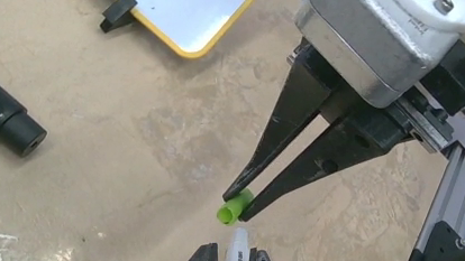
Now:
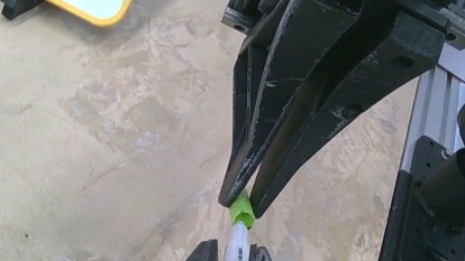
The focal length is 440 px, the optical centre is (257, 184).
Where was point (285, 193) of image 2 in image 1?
[311, 248]
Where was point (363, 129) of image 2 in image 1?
[389, 201]
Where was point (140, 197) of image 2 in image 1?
[186, 225]
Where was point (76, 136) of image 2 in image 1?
[142, 155]
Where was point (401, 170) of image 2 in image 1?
[416, 249]
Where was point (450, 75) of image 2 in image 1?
out of view
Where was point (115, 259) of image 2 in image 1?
out of view
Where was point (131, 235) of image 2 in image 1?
[172, 260]
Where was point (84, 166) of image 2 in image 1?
[143, 185]
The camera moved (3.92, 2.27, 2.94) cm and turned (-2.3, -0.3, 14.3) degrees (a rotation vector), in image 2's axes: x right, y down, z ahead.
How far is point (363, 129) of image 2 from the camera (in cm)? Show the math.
In image 1: (389, 201)
Lens distortion: small
With the camera's turn undone = (389, 201) rotated by (2.3, 0.3, -14.3) degrees = (390, 150)
Parallax in x = 390 - 363 = 27 px
Pixels from centre = 390 - 257 = 133 px
Depth = (focal length * move right - pixels from centre * move ahead) / parallax = (440 * 3.92 - 133 * 2.94) / 27 = (1724.8 - 391.02) / 27 = 1333.78 / 27 = 49.4 cm
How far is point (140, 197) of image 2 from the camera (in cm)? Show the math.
In image 1: (186, 225)
Lens distortion: small
With the camera's turn undone = (186, 225) rotated by (2.3, 0.3, -14.3) degrees = (199, 223)
Parallax in x = 199 - 140 = 59 px
Pixels from centre = 199 - 257 = -58 px
Depth = (focal length * move right - pixels from centre * move ahead) / parallax = (440 * 3.92 - (-58) * 2.94) / 59 = (1724.8 - (-170.52)) / 59 = 1895.32 / 59 = 32.1 cm
